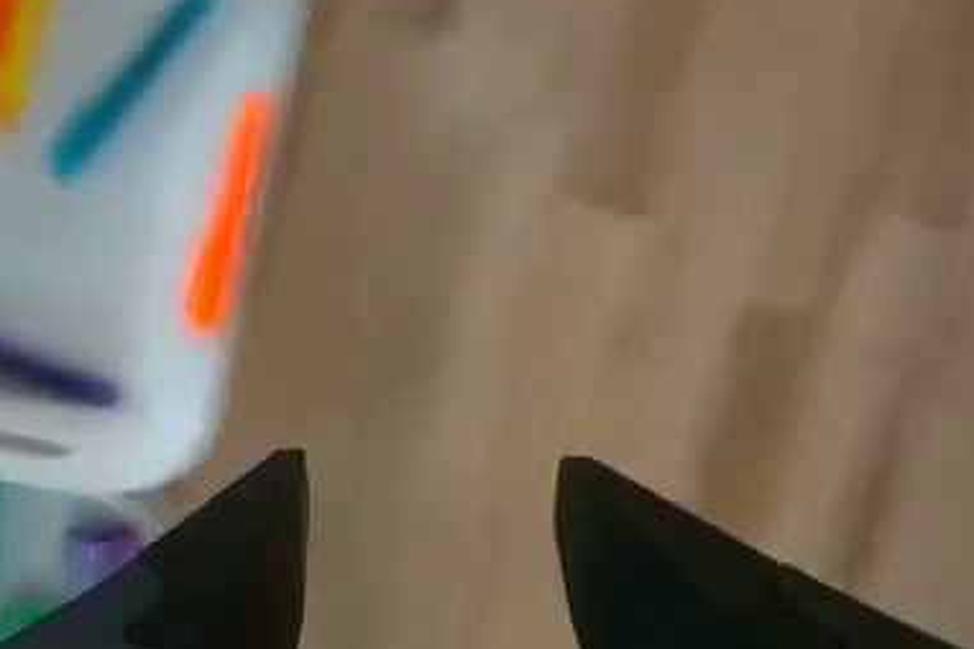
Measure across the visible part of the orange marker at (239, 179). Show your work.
Real span ≈ 8.6 cm
Edges: (200, 336), (261, 93)
Span in pixels = √((261 - 200)² + (336 - 93)²) = 251 px
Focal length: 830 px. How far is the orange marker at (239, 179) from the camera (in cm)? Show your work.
Depth = focal length × real span / span in pixels = 830 × 8.6 / 251 = 28.4 cm
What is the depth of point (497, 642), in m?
0.31
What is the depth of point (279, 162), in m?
0.29
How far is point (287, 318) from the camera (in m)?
0.29
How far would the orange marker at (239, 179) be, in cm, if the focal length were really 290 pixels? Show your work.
Depth = focal length × real span / span in pixels = 290 × 8.6 / 251 = 9.9 cm
